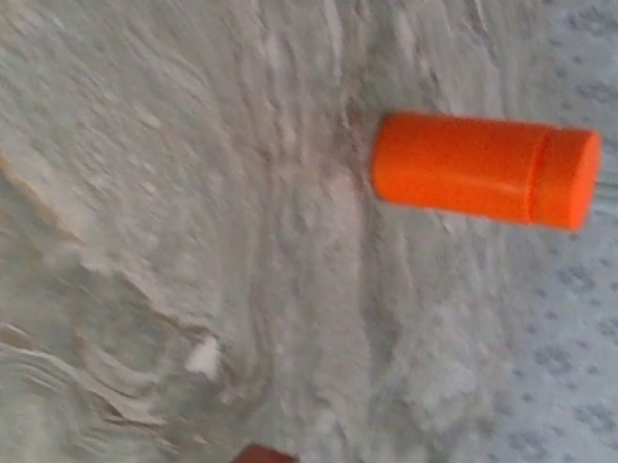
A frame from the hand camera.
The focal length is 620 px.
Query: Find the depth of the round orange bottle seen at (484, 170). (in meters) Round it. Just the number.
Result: 0.32
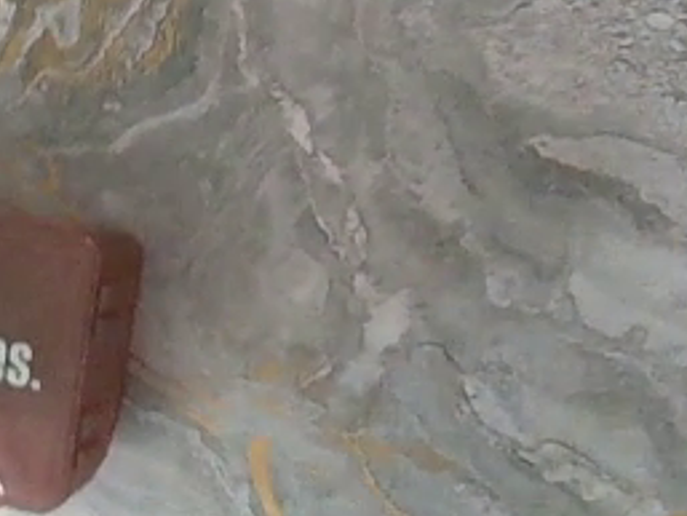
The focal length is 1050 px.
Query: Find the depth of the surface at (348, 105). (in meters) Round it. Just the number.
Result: 0.15
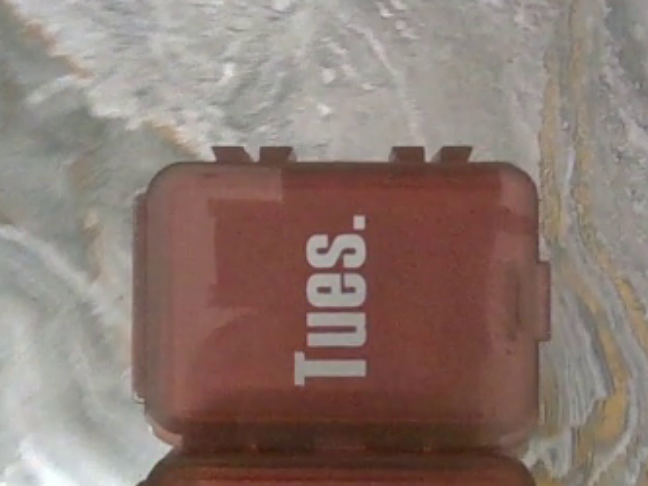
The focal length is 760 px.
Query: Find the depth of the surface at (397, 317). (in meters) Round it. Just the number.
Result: 0.07
